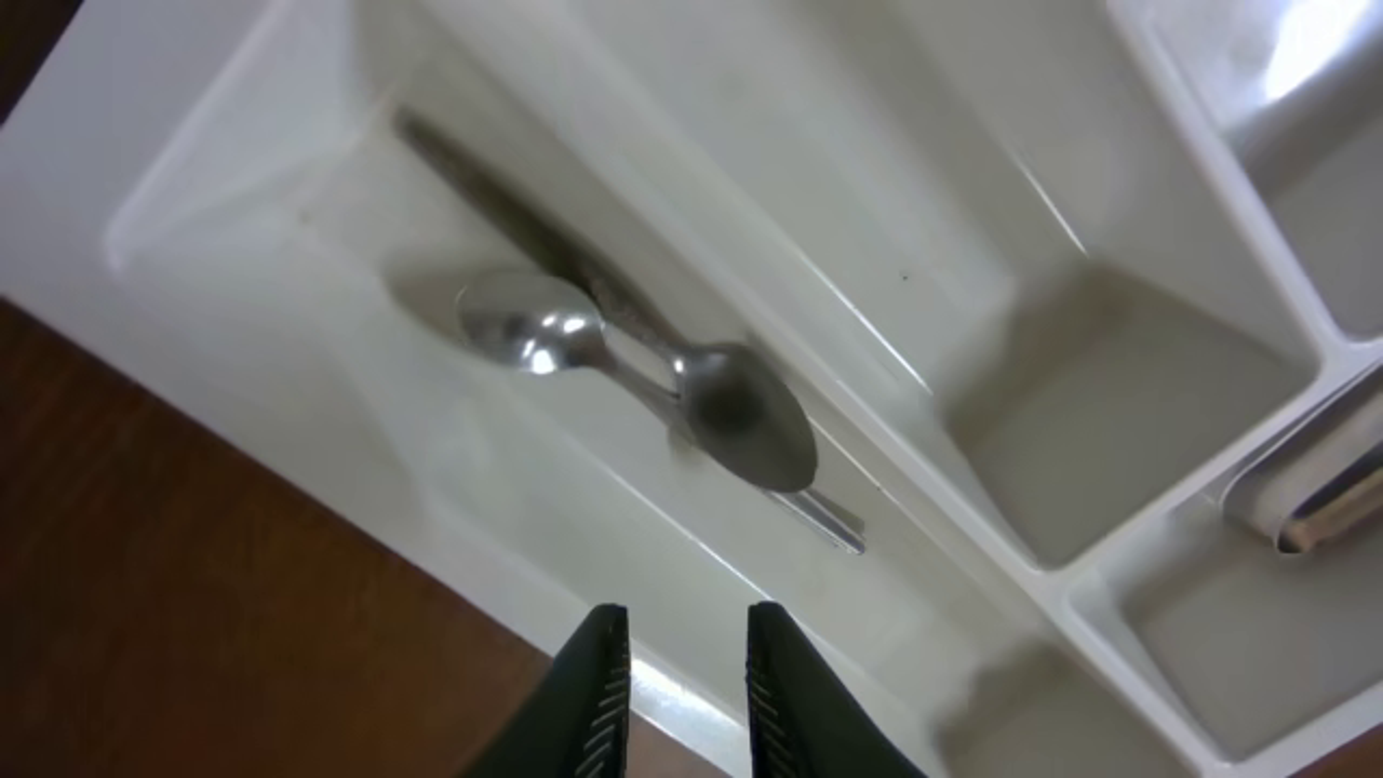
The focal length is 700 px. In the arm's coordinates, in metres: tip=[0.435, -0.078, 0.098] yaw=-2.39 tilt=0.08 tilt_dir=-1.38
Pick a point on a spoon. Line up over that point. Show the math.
Spoon: pixel (530, 320)
Going straight down, the gripper lands at: (674, 369)
Gap right in the picture ≈ -0.035 m
Gap up in the picture ≈ 0.018 m
Picture right, in the arm's axes = (cos(yaw), sin(yaw)) = (cos(-2.39), sin(-2.39)) = (-0.731, -0.683)
Picture up, in the arm's axes = (-sin(yaw), cos(yaw)) = (0.683, -0.731)
Move = gap right · picture right + gap up · picture up = -0.035 · (-0.731, -0.683) + 0.018 · (0.683, -0.731) = (0.038, 0.011) m
Goal = tip + move = (0.435, -0.078) + (0.038, 0.011) = (0.473, -0.067) m
Length of the move = √(0.038² + 0.011²) = 0.040 m
Lined up already (within 0.02 m)? 0.040 ≥ 0.02, so no
